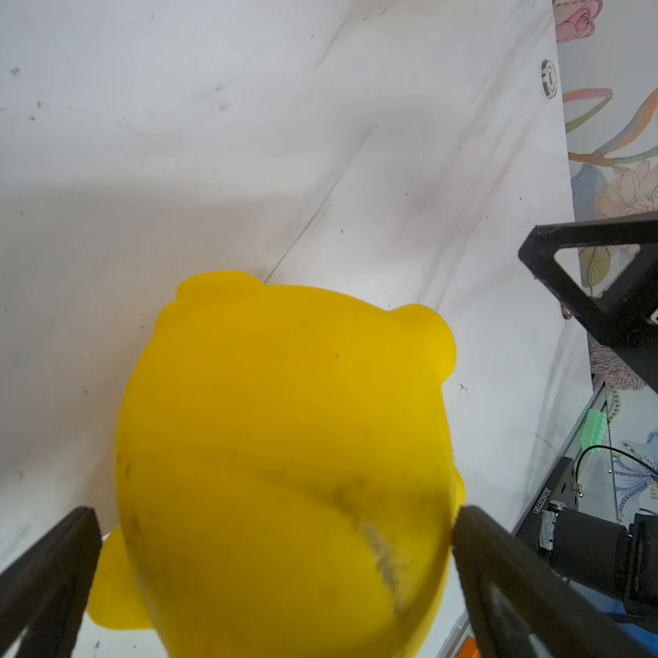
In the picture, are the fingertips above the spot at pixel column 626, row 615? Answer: Yes.
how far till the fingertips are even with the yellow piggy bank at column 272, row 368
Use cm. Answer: Around 1.0 cm forward.
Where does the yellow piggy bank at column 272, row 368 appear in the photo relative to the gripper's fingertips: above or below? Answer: In the photo, the yellow piggy bank at column 272, row 368 is above the gripper's fingertips.
